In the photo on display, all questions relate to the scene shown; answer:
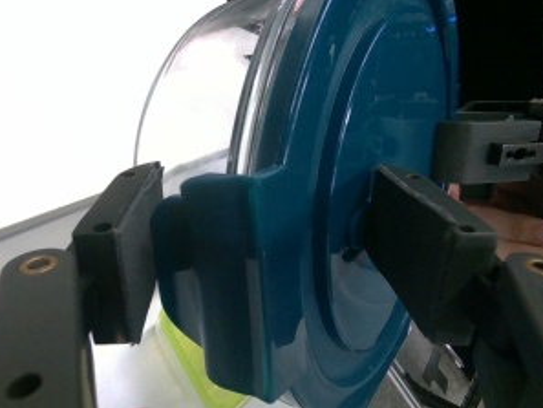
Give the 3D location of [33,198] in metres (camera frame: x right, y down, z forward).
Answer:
(-0.218, -0.005, 0.347)

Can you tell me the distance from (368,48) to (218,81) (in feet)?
0.148

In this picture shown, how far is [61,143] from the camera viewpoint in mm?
390

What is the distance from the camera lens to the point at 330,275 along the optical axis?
0.101m

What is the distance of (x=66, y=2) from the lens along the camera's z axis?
1.641ft

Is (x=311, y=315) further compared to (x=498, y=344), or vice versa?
(x=311, y=315)

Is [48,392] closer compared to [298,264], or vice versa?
[48,392]

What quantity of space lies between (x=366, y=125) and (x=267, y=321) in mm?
57

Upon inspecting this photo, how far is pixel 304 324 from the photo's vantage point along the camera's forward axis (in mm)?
98

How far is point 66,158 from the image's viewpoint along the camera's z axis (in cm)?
38.5

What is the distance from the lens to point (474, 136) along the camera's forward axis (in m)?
0.157

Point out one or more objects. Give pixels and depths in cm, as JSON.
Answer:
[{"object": "clip", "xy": [220, 279], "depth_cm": 8.4}]

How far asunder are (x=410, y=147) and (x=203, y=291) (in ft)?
0.315

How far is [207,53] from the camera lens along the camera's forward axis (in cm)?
13.4

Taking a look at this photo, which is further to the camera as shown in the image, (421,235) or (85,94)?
(85,94)

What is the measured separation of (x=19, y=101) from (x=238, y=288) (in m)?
0.413

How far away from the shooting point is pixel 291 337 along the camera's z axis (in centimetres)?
9.3

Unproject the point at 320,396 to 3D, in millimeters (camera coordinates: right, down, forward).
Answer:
(14, 55, 114)
